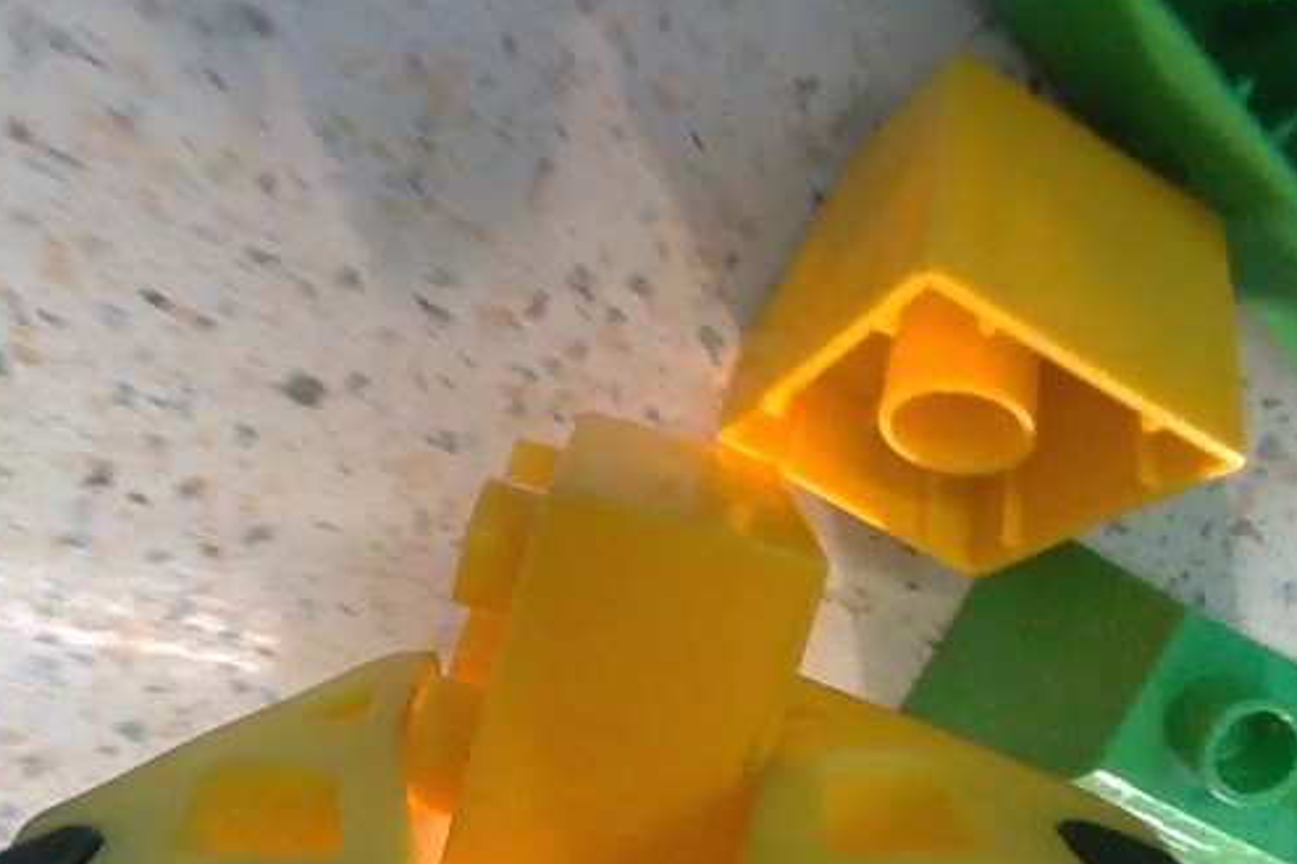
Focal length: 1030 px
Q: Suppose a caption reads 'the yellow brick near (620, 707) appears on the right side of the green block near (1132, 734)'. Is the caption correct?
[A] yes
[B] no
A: B
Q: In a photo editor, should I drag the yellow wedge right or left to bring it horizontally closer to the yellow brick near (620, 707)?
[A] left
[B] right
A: A
